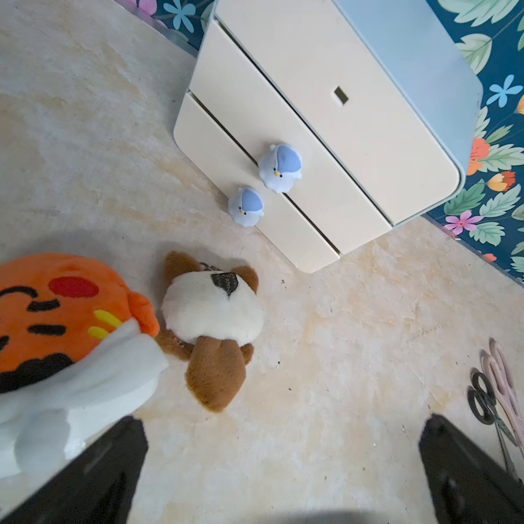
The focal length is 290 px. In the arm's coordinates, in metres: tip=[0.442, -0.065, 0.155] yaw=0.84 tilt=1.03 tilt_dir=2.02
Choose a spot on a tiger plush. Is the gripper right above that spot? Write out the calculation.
Tiger plush: at (28, 326)
Where the gripper would land: (180, 420)
Gap right in the image ≈ -0.087 m
Gap up in the image ≈ 0.037 m
Image right, in the arm's axes = (cos(yaw), sin(yaw)) = (cos(0.84), sin(0.84)) = (0.667, 0.745)
Image up, in the arm's axes = (-sin(yaw), cos(yaw)) = (-0.745, 0.667)
Move = gap right · image right + gap up · image up = -0.087 · (0.667, 0.745) + 0.037 · (-0.745, 0.667) = (-0.086, -0.040) m
Goal = tip + move = (0.442, -0.065) + (-0.086, -0.040) = (0.356, -0.105) m
Distance to move = √((-0.086)² + (-0.040)²) = 0.095 m
Lined up (within 0.02 m)? 0.095 ≥ 0.02, so no
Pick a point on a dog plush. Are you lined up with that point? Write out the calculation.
Dog plush: at (214, 314)
Where the gripper would land: (180, 420)
Gap right in the image ≈ 0.003 m
Gap up in the image ≈ 0.061 m
Image right, in the arm's axes = (cos(yaw), sin(yaw)) = (cos(0.84), sin(0.84)) = (0.667, 0.745)
Image up, in the arm's axes = (-sin(yaw), cos(yaw)) = (-0.745, 0.667)
Move = gap right · image right + gap up · image up = 0.003 · (0.667, 0.745) + 0.061 · (-0.745, 0.667) = (-0.043, 0.043) m
Goal = tip + move = (0.442, -0.065) + (-0.043, 0.043) = (0.399, -0.022) m
Distance to move = √((-0.043)² + 0.043²) = 0.061 m
Lined up (within 0.02 m)? 0.061 ≥ 0.02, so no
